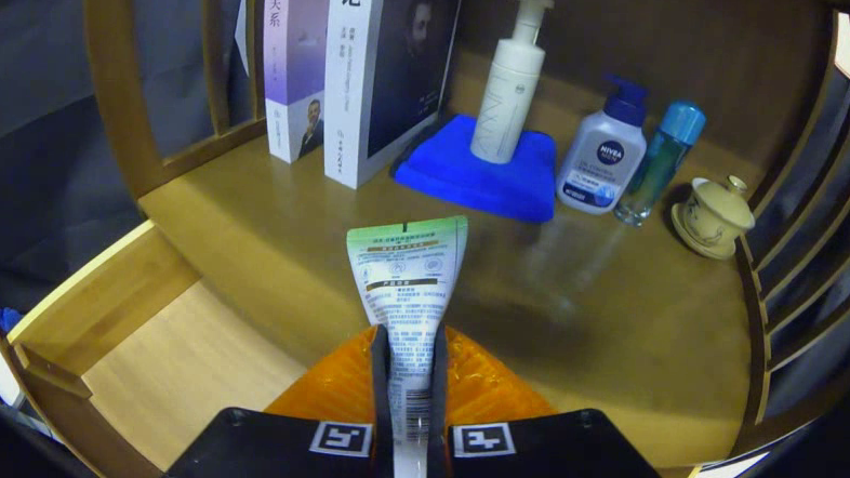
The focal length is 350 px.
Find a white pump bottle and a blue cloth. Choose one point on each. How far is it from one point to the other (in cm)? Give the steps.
White pump bottle: pixel (519, 57), depth ≈ 25.6 cm
Blue cloth: pixel (509, 189), depth ≈ 27.5 cm
Gap in the image plane ≈ 12.1 cm
Depth gap = 27.5 - 25.6 = 1.9 cm
Distance = sqrt(gap in the image plane^2 + depth gap^2) = sqrt(12.1^2 + 1.9^2) = 12.2 cm
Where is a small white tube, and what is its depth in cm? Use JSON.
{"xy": [403, 254], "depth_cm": 15.6}
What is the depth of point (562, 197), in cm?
29.7
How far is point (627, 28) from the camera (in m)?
0.270
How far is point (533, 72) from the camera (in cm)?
26.2
